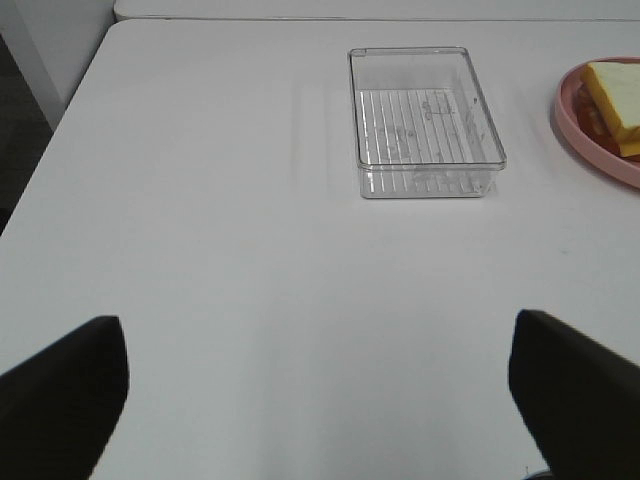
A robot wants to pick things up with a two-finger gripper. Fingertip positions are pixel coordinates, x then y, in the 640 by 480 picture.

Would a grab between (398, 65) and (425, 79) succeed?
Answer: No

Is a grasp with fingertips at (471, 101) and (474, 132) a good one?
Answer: No

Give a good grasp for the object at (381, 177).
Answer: [[450, 121], [494, 112]]

